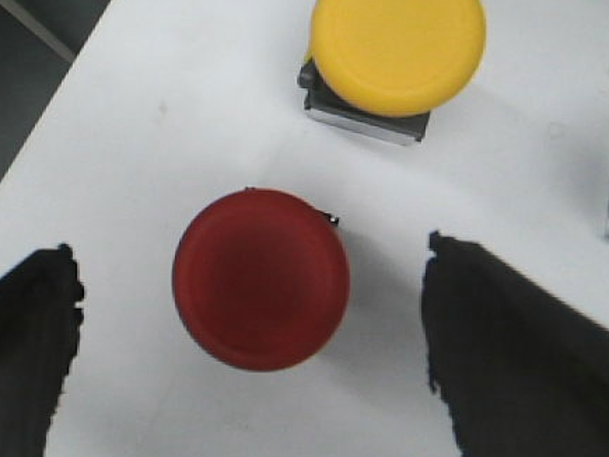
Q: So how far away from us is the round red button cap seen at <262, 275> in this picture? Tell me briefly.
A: About 14.6 cm.
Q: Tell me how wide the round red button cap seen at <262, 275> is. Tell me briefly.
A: Close to 3.7 cm.
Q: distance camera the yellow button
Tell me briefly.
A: The camera is 15.1 cm from the yellow button.
